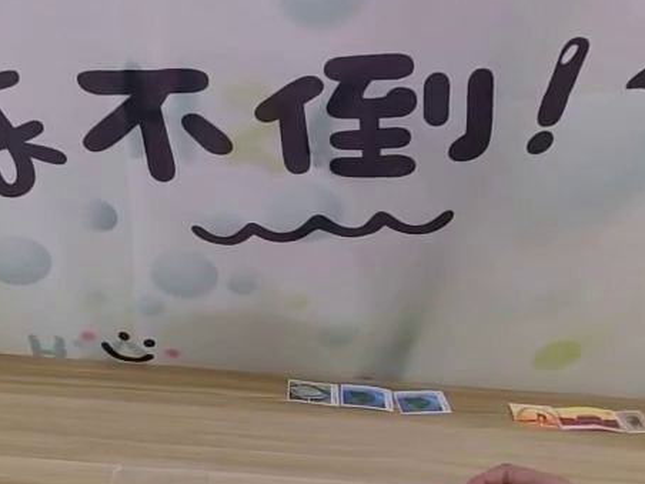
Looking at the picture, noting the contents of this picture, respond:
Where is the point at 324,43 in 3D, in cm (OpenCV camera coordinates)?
(-0.1, -13.9, 44.9)

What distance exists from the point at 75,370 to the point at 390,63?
0.44 metres

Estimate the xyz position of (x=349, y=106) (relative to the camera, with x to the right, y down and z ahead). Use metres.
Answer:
(0.016, -0.100, 0.476)

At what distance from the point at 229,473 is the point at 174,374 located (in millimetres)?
138

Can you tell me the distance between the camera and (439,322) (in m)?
0.64

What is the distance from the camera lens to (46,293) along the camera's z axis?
0.60 meters

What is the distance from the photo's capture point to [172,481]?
0.55 metres

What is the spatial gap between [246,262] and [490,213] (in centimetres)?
19.6

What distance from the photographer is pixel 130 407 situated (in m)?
0.62

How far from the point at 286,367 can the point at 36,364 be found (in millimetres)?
254

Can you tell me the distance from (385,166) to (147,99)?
0.18 metres

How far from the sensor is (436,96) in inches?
18.60

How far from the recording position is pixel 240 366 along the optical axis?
673 millimetres

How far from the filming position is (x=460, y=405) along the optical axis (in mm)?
691

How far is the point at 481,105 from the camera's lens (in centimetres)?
47.9

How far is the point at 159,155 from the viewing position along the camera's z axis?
50.4 centimetres

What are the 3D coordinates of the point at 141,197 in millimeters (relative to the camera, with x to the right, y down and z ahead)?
(-144, -40, 531)
